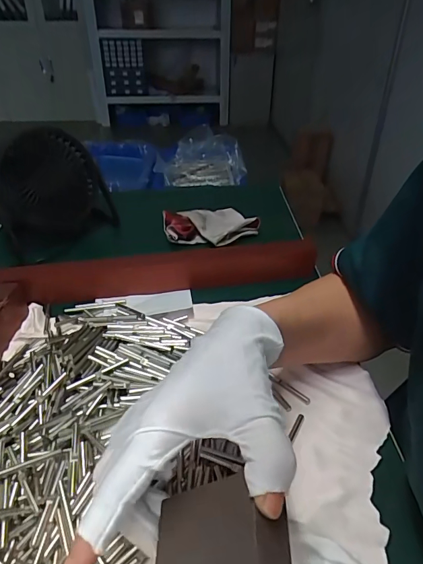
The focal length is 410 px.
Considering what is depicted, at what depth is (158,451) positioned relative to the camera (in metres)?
0.197

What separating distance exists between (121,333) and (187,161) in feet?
3.775

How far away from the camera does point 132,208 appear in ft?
2.042

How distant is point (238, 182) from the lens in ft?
4.435

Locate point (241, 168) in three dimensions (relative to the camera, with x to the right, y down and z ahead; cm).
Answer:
(9.6, -36.3, 131.3)

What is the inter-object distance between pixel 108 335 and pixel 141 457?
201mm

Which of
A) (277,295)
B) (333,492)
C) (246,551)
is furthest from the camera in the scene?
(277,295)

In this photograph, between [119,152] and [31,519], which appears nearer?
[31,519]

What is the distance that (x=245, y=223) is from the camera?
53.3 centimetres

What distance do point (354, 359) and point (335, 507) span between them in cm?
12.7

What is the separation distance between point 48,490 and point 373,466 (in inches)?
8.71

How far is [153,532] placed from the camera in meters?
0.217

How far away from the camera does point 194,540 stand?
19.7 centimetres

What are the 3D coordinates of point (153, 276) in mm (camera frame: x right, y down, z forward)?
(-63, -6, 447)

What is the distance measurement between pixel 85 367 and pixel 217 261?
0.183 m

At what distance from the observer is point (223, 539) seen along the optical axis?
0.185 meters

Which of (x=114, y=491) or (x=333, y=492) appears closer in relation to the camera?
(x=114, y=491)

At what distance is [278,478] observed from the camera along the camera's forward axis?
0.185m

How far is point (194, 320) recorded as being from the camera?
41.0 cm

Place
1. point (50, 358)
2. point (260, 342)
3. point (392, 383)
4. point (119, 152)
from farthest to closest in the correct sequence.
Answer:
point (119, 152) > point (392, 383) > point (50, 358) > point (260, 342)

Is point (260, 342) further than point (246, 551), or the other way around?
point (260, 342)

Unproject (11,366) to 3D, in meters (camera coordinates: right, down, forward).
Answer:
(-0.178, 0.075, 0.364)

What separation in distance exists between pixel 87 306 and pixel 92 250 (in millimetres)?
168
